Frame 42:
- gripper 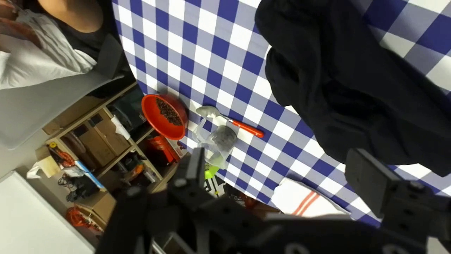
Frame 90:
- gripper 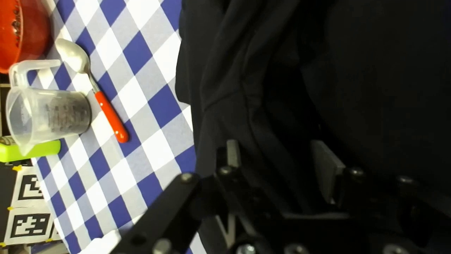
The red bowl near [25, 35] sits 39.0 cm from the camera.
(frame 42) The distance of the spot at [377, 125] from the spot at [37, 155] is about 182.2 cm.
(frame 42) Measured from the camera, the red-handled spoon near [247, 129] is 65.8 cm away.
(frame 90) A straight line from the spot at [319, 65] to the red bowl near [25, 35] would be 44.0 cm long.
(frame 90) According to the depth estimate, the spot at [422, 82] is 12.7 cm from the camera.
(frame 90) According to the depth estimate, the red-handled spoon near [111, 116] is 36.2 cm from the camera.
